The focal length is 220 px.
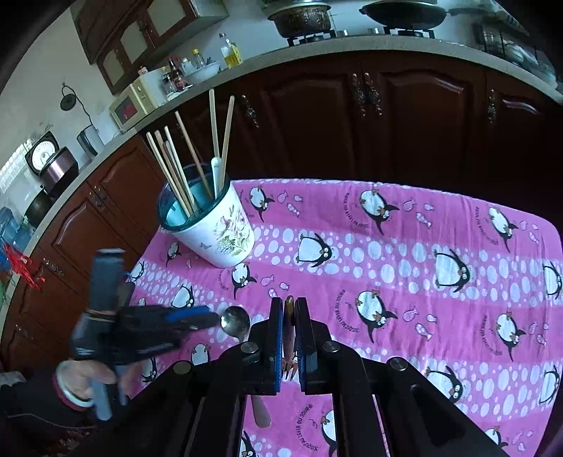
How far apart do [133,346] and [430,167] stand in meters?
0.85

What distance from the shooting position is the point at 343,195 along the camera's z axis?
289 millimetres

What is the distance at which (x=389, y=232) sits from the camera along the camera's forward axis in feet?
0.84

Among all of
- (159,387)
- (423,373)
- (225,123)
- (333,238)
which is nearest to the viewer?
(159,387)

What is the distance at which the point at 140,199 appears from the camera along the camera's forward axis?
3.410 feet

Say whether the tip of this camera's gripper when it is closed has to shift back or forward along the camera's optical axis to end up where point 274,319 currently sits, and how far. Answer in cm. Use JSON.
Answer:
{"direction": "back", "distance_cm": 2.8}

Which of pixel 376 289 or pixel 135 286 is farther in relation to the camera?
pixel 135 286

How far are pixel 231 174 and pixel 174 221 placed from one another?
0.76 meters

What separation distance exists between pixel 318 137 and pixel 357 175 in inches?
7.91

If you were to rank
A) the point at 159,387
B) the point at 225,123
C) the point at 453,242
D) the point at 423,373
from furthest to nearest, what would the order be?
the point at 225,123 → the point at 453,242 → the point at 423,373 → the point at 159,387

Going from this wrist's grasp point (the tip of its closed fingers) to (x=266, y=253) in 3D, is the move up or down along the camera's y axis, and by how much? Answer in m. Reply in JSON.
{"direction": "up", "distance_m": 0.031}

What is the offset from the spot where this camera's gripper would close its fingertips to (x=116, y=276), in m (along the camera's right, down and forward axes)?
(-0.145, -0.014, 0.016)

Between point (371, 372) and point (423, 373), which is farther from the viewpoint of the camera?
point (423, 373)

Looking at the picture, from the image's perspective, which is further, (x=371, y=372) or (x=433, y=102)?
(x=433, y=102)

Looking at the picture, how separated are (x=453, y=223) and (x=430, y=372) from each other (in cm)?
18.0

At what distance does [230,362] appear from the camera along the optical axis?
7.0 cm

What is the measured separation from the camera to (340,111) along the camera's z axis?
569 mm

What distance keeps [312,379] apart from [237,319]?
0.15 meters

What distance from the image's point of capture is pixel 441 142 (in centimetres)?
48.9

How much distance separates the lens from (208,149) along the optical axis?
893 mm

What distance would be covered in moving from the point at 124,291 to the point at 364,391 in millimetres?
491

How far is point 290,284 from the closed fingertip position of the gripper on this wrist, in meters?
0.15

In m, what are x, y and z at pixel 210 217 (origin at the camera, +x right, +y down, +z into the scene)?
(-0.089, -0.040, 0.253)

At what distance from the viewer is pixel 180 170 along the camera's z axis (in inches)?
11.44

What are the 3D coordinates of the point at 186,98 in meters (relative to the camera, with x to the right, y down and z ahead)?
(-0.399, -0.623, 0.664)

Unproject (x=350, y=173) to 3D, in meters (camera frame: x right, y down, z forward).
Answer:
(0.252, -0.289, 0.751)

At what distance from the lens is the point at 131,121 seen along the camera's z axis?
1.03m
